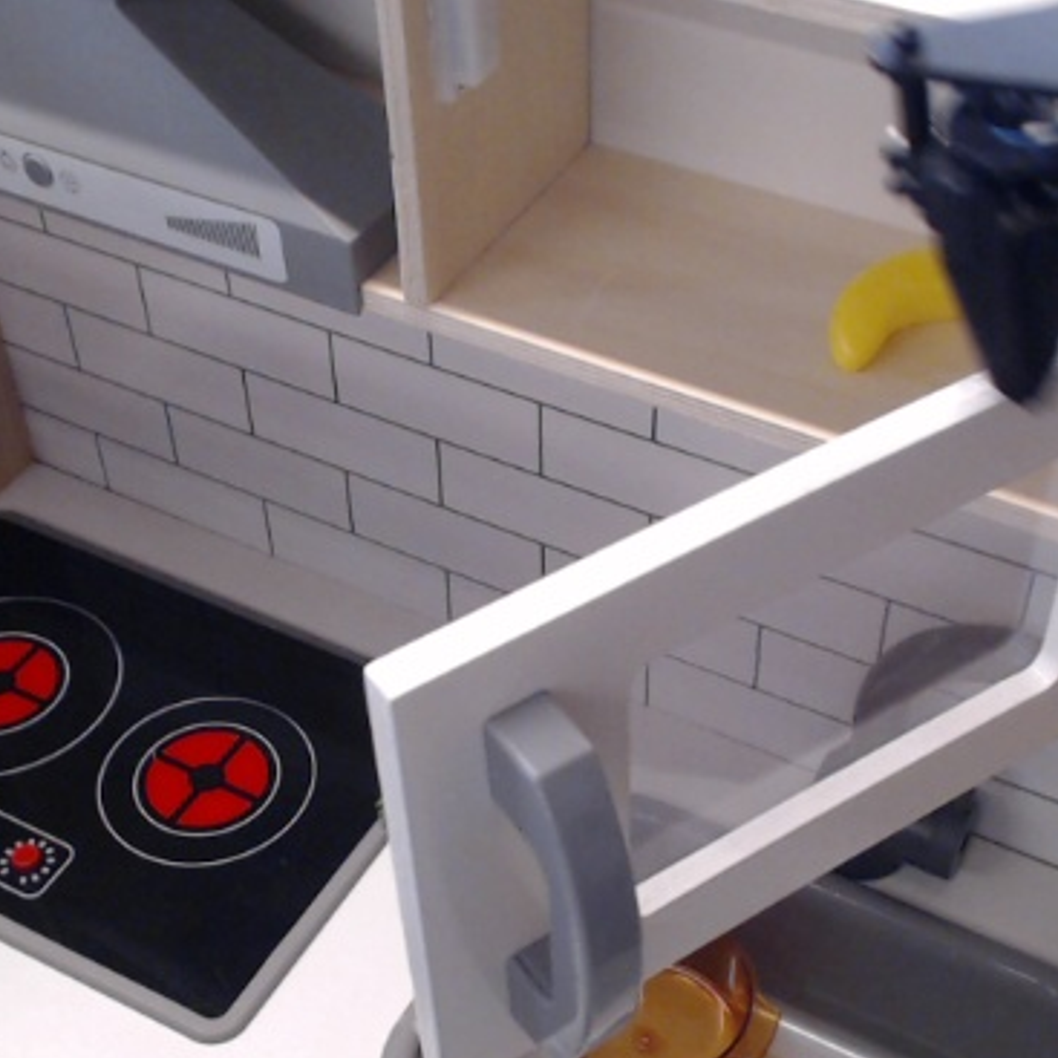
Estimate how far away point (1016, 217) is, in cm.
29.9
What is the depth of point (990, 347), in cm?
32.1
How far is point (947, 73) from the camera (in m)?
0.290
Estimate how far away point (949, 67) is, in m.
0.290
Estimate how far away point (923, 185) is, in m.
0.313
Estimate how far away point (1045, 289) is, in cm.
32.2
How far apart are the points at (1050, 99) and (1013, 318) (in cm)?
4.3
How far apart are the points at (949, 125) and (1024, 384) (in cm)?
5.2
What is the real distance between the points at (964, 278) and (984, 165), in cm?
2.2
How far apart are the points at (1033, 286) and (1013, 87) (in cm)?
4.3
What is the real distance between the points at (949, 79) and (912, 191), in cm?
2.7
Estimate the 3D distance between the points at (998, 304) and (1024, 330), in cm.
1.0
